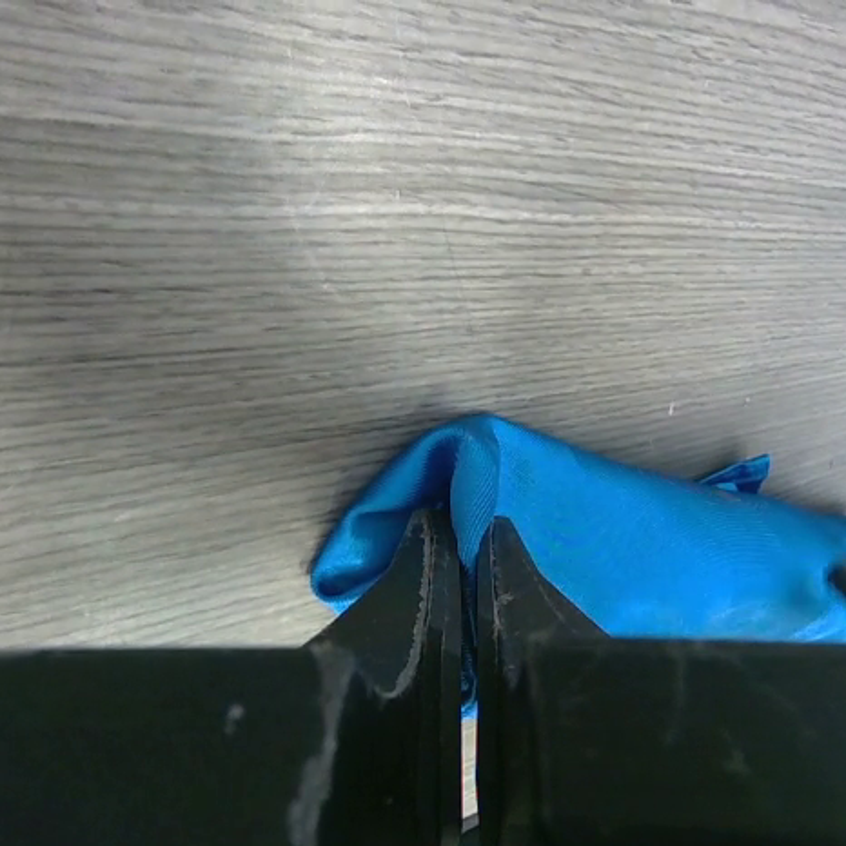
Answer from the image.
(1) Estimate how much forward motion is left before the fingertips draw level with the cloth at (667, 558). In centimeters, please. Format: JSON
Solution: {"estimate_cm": 1.0}
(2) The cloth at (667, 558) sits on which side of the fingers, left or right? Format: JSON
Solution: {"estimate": "right"}
